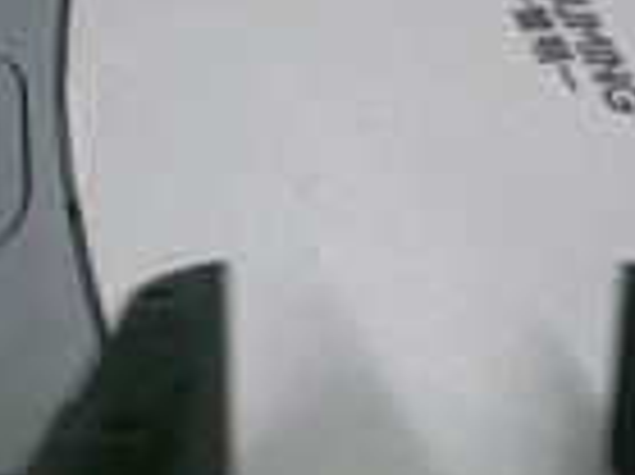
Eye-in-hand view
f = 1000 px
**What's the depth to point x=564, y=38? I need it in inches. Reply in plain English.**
Point x=564, y=38 is at a depth of 6.3 in.

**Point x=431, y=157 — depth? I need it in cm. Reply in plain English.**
The range from the camera to point x=431, y=157 is 13.3 cm.

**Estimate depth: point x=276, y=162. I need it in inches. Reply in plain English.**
The distance from the camera to point x=276, y=162 is 5.2 in.

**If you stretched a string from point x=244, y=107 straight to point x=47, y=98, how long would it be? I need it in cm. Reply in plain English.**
distance from point x=244, y=107 to point x=47, y=98 is roughly 3.0 cm

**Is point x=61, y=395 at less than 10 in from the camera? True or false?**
true

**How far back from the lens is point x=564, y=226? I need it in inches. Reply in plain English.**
Point x=564, y=226 lies at roughly 4.8 in from the camera.

